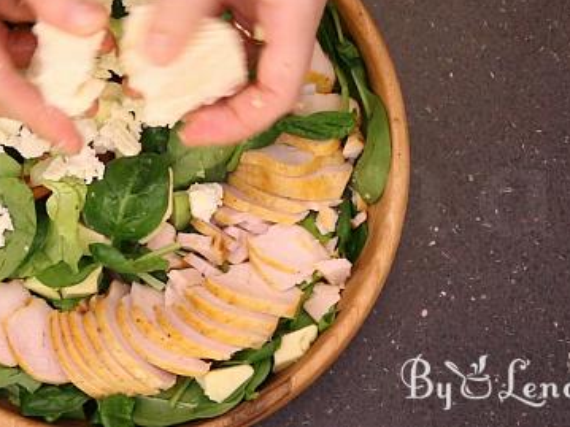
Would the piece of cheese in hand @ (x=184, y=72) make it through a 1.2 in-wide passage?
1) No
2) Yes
1
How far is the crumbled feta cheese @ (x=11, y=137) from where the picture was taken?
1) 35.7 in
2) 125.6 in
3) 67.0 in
1
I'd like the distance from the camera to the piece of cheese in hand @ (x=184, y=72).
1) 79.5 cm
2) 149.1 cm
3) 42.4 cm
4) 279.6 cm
1
